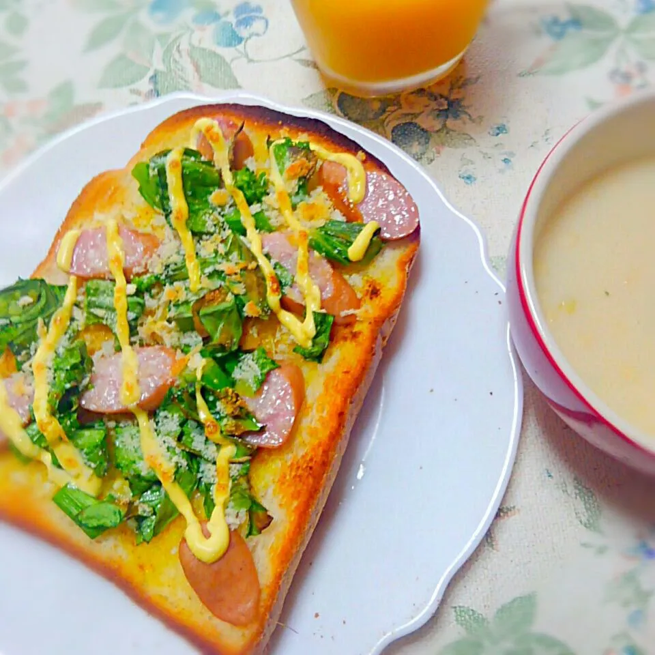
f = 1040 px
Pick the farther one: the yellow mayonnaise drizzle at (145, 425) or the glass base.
the glass base

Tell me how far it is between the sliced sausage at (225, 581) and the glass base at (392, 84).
around 0.193 metres

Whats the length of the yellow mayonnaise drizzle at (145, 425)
around 0.110 metres

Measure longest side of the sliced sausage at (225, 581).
around 0.032 metres

